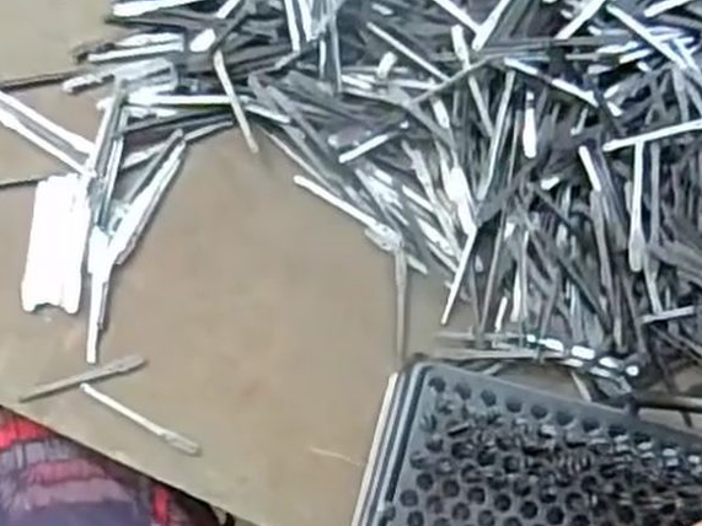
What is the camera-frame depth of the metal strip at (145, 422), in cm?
48.4
